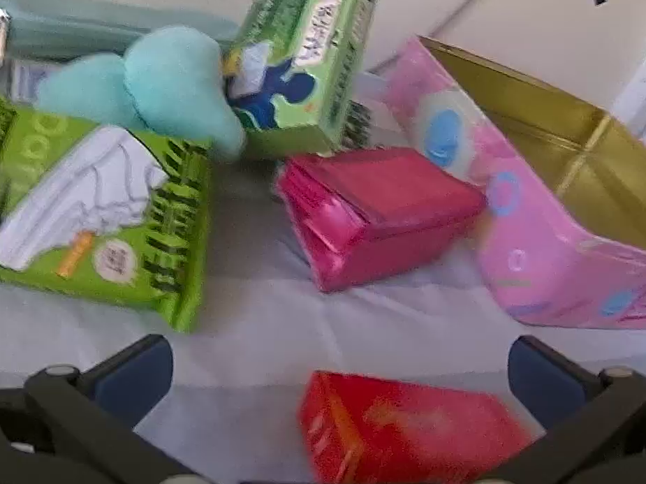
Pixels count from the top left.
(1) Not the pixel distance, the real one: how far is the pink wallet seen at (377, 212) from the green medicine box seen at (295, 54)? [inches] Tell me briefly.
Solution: Around 4.2 inches.
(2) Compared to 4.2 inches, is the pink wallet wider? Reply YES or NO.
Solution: NO
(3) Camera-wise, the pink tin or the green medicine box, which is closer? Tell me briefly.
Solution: Pretty sure it's the green medicine box.
